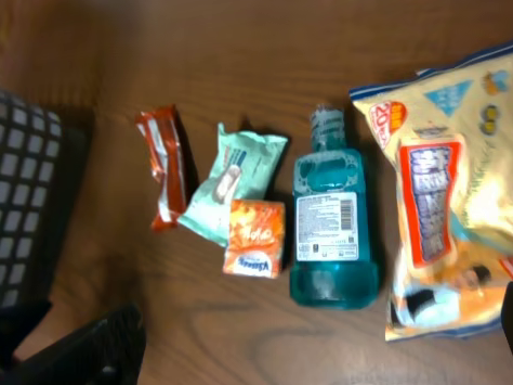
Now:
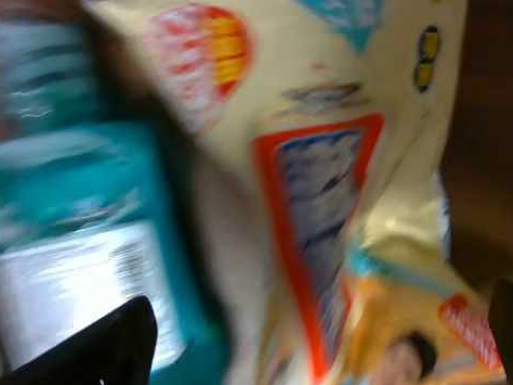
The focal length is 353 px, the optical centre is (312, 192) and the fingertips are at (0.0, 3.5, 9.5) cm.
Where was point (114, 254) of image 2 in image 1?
[341, 202]
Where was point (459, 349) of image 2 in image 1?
[507, 278]
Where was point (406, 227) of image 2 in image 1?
[498, 222]
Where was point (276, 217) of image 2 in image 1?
[405, 180]
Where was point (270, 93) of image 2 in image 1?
[409, 131]
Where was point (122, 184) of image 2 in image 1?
[349, 174]
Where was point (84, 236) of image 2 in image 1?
[331, 193]
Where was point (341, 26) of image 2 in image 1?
[442, 107]
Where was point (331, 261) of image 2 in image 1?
[428, 206]
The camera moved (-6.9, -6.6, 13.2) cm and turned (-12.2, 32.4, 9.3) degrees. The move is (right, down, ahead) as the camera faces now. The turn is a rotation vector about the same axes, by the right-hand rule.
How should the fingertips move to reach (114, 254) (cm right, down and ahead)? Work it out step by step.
Same point in image 1: (341, 202)
Lens distortion: small
With the camera's turn undone = (341, 202) rotated by (12.2, -32.4, -9.3) degrees = (120, 133)
Shift in y = 133 - 254 = -121 px
Pixels from centre = 133 - 192 = -59 px
Depth = (focal length × move down - pixels from centre × move ahead) / shift = (353 × (-6.6) - (-59) × 13.2) / (-121) = (-2329.8 - (-778.8)) / (-121) = -1551 / (-121) = 12.8 cm
Right of the camera = (x - centre x) × depth / focal length = (114 - 312) × 12.8 / 353 = -7.2 cm
Down from the camera = (y - centre y) × depth / focal length = (254 - 192) × 12.8 / 353 = 2.2 cm
From the fingertips = (right, down, depth) - fingertips = (-7.2, 2.2, 12.8) - (0.0, 3.5, 9.5) = (-7.2, -1.3, 3.3) cm
Between the fingers? no
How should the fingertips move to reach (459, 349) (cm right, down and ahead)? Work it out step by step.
Same point in image 1: (507, 278)
Lens distortion: small
With the camera's turn undone = (507, 278) rotated by (12.2, -32.4, -9.3) degrees = (293, 181)
Shift in y = 181 - 349 = -168 px
Pixels from centre = 181 - 192 = -11 px
Depth = (focal length × move down - pixels from centre × move ahead) / shift = (353 × (-6.6) - (-11) × 13.2) / (-168) = (-2329.8 - (-145.2)) / (-168) = -2184.6 / (-168) = 13.0 cm
Right of the camera = (x - centre x) × depth / focal length = (459 - 312) × 13.0 / 353 = 5.4 cm
Down from the camera = (y - centre y) × depth / focal length = (349 - 192) × 13.0 / 353 = 5.8 cm
From the fingertips = (right, down, depth) - fingertips = (5.4, 5.8, 13.0) - (0.0, 3.5, 9.5) = (5.4, 2.3, 3.5) cm
Between the fingers? no
